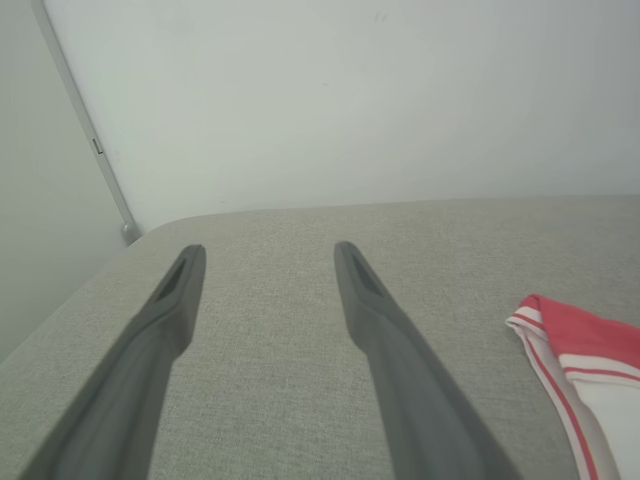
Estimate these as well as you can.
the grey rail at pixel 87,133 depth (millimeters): 706
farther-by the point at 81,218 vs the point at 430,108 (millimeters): 96
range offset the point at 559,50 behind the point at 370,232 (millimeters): 122
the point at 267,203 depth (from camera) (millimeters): 759
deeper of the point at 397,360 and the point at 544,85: point at 544,85
